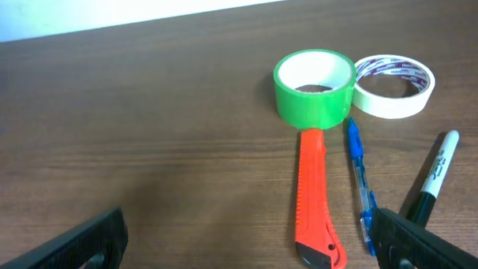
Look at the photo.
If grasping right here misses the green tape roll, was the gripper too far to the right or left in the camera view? Left.
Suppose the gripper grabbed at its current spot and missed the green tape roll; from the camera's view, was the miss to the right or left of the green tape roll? Left.
